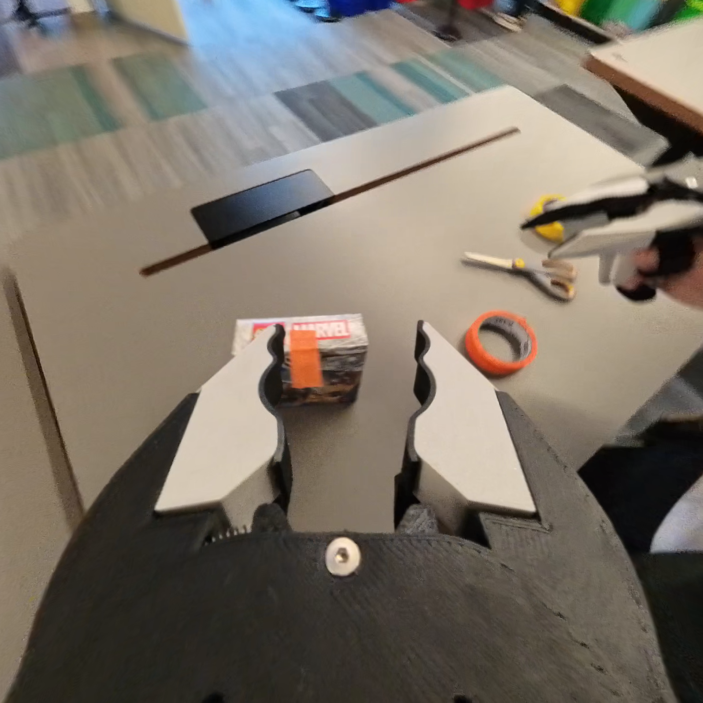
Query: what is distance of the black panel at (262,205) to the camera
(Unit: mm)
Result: 555 mm
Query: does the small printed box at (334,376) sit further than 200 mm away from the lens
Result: Yes
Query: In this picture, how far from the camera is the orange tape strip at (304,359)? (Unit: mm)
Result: 262 mm
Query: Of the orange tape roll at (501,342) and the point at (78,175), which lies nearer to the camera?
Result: The orange tape roll at (501,342)
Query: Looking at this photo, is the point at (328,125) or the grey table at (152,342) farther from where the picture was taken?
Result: The point at (328,125)
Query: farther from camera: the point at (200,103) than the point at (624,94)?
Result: Yes
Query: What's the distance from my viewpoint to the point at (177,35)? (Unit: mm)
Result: 2349 mm
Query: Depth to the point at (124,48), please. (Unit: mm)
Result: 2266 mm
